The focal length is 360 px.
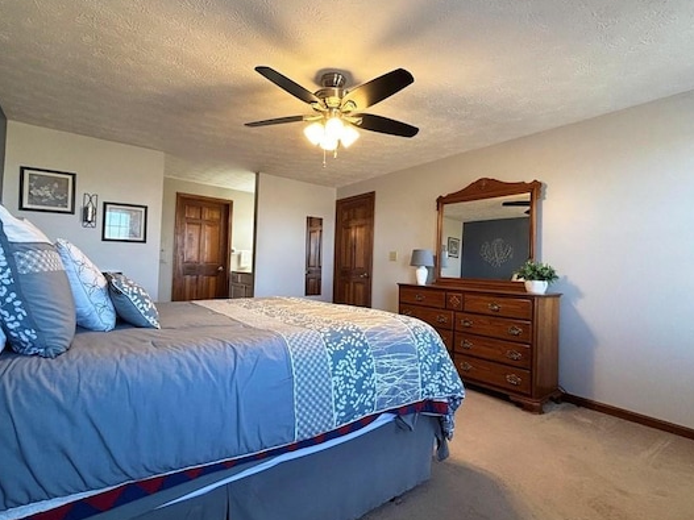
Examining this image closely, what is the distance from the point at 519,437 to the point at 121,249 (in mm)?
4017

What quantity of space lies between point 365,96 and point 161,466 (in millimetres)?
1967

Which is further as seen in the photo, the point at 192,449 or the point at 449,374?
the point at 449,374

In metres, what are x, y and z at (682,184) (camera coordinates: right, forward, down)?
(2.35, 2.64, -0.53)

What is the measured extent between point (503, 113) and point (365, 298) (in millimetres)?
3010

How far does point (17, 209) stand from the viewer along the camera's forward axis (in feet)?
10.8

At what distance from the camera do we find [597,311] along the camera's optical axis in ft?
10.0

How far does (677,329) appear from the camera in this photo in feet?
8.66

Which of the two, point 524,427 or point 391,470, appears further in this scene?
point 524,427

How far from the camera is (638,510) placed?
1.75 meters

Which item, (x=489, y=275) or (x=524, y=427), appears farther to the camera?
(x=489, y=275)

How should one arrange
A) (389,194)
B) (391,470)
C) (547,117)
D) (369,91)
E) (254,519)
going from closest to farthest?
1. (254,519)
2. (391,470)
3. (369,91)
4. (547,117)
5. (389,194)

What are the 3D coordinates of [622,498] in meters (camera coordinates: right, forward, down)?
(1.33, 1.83, 1.15)

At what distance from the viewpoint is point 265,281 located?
16.7 feet

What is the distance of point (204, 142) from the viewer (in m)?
3.73

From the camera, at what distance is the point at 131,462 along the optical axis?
0.97m

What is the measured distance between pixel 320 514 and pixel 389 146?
3270mm

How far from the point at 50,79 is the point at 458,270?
12.7ft

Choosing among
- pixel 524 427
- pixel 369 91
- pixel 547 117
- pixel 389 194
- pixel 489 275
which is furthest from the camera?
pixel 389 194

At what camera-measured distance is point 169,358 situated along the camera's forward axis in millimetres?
1103

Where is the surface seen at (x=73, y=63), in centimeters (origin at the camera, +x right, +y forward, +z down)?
(-177, 225, -127)

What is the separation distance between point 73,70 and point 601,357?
174 inches

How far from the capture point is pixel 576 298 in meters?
3.17
